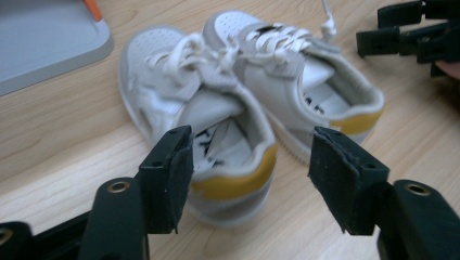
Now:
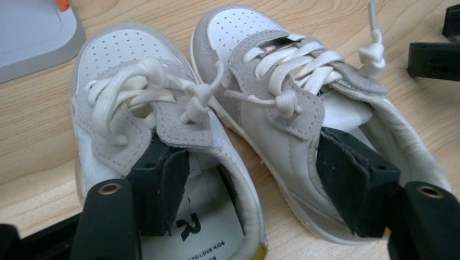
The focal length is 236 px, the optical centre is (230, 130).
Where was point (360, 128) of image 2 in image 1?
[328, 85]
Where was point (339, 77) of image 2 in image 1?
[309, 44]
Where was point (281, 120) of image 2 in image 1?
[277, 70]
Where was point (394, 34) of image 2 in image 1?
[345, 29]
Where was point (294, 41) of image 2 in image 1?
[277, 27]
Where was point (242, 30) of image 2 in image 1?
[240, 24]
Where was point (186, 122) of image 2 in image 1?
[219, 73]
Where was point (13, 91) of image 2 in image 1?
[62, 83]
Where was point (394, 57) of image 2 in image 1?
[347, 45]
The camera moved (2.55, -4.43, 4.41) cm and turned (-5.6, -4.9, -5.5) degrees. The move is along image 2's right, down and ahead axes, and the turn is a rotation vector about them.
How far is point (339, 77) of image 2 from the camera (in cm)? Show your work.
Match in image 1: (309, 44)
Lens distortion: small
With the camera's turn undone = (309, 44) rotated by (5.6, 4.9, 5.5) degrees = (346, 23)
Disparity in y = 23 - 77 = -54 px
Pixels from centre = 23 - 130 = -107 px
Depth = (focal length * move down - pixels from centre * move ahead) / disparity = (236 * (-4.43) - (-107) * 4.41) / (-54) = (-1045.48 - (-471.87)) / (-54) = -573.61 / (-54) = 10.6 cm
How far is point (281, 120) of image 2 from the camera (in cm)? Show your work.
Match in image 1: (277, 70)
Lens distortion: small
With the camera's turn undone = (277, 70) rotated by (5.6, 4.9, 5.5) degrees = (307, 49)
Disparity in y = 49 - 120 = -71 px
Pixels from centre = 49 - 130 = -81 px
Depth = (focal length * move down - pixels from centre * move ahead) / disparity = (236 * (-4.43) - (-81) * 4.41) / (-71) = (-1045.48 - (-357.21)) / (-71) = -688.27 / (-71) = 9.7 cm
